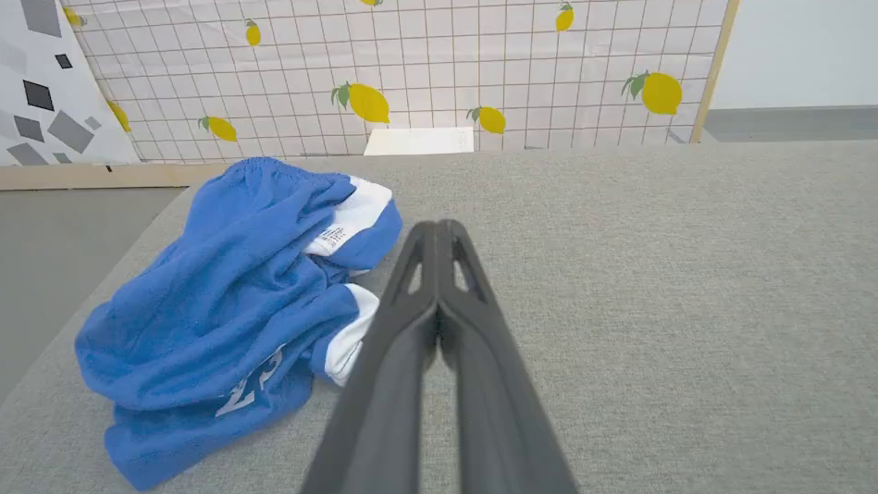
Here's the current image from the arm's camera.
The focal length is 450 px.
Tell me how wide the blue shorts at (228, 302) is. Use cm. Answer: 13.1 centimetres
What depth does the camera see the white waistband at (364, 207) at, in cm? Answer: 30.6 centimetres from the camera.
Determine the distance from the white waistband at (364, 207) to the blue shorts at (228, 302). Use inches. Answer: It's about 4.2 inches.
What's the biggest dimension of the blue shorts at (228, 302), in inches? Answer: About 7.5 inches.
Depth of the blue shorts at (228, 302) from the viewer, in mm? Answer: I'd say 236 millimetres.
